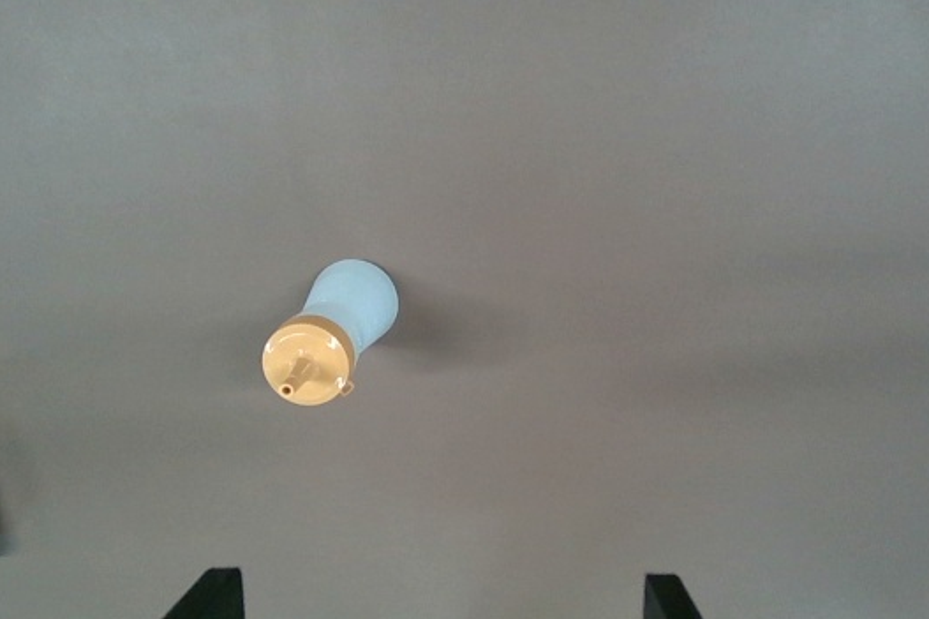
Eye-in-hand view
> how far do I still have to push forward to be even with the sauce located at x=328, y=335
About 9.8 inches.
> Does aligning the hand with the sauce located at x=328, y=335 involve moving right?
Nope.
